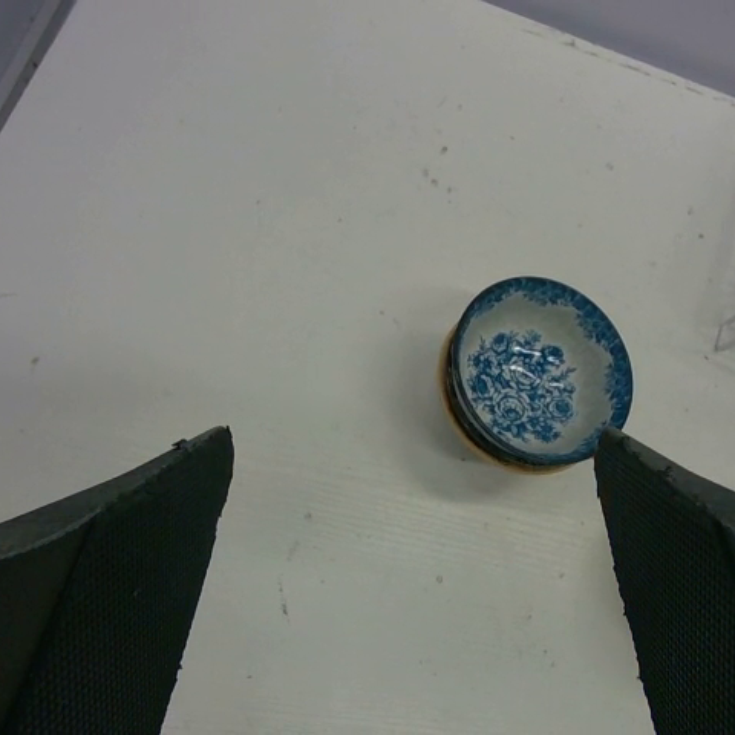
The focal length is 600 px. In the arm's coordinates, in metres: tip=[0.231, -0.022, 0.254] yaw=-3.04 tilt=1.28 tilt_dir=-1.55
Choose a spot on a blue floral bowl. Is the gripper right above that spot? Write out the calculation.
Blue floral bowl: pixel (541, 375)
Where the gripper would land: (316, 573)
Error right in the picture ≈ 0.137 m
Error up in the picture ≈ 0.127 m
Picture right, in the arm's axes = (cos(yaw), sin(yaw)) = (cos(-3.04), sin(-3.04)) = (-0.995, -0.101)
Picture up, in the arm's axes = (-sin(yaw), cos(yaw)) = (0.101, -0.995)
Move = error right · picture right + error up · picture up = 0.137 · (-0.995, -0.101) + 0.127 · (0.101, -0.995) = (-0.123, -0.140) m
Target = tip + move = (0.231, -0.022) + (-0.123, -0.140) = (0.108, -0.162) m
Length of the move = √((-0.123)² + (-0.140)²) = 0.186 m
Lined up (within 0.02 m)? 0.186 ≥ 0.02, so no
